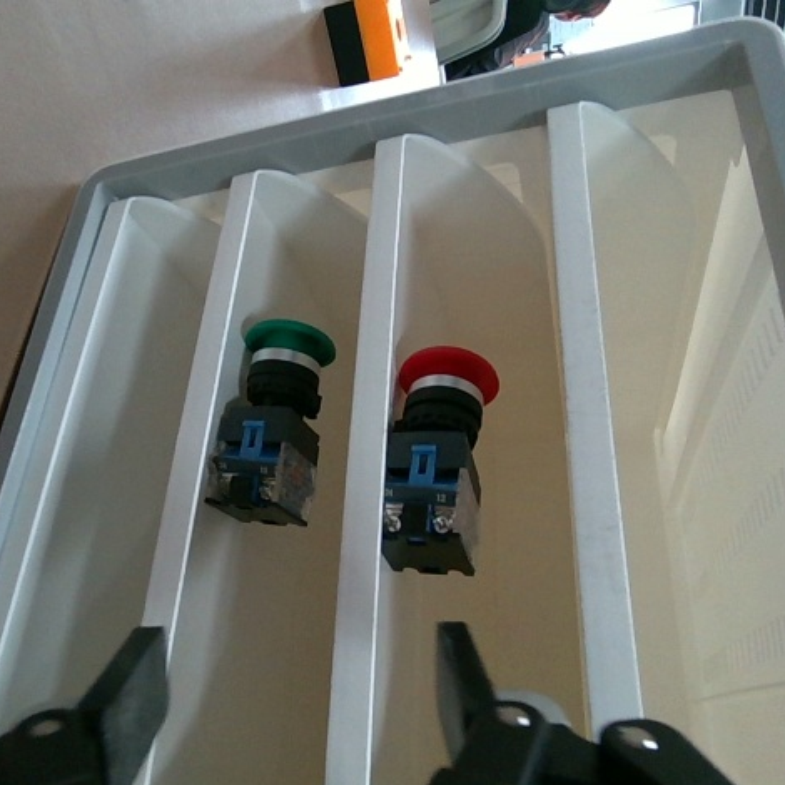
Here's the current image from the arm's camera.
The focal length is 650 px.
Is the green-capped button near column 278, row 420 within a radius of 20 centimetres around the gripper fingertips?
Answer: yes
need the TCP aimed at the red-capped button near column 440, row 443, camera frame up or down?
Answer: up
What is the lateral distance, with direction, from the gripper tips to the red-capped button near column 440, row 443? Round it. Don't use digits.
Answer: right by four centimetres
Estimate the vertical offset, in the gripper frame, from the end-effector axis to the drawer fronts near column 383, row 420. Round it. Don't use digits.
Answer: up by five centimetres
left or right of the jaws: the drawer fronts near column 383, row 420
Answer: right
